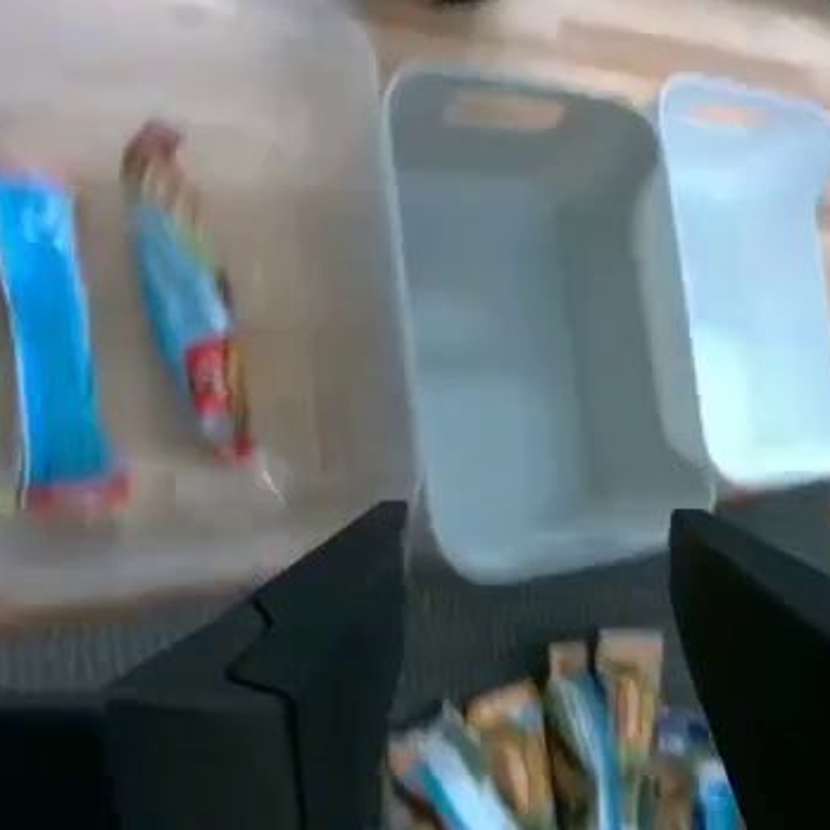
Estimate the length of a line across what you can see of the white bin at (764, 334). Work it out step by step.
True size ≈ 20.5 cm
Edges: (717, 80), (785, 485)
Size in the image = sqrt((785 - 717)^2 + (485 - 80)^2) = 411 px
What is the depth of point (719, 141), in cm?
43.5
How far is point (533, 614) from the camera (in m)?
0.385
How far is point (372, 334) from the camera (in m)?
0.357
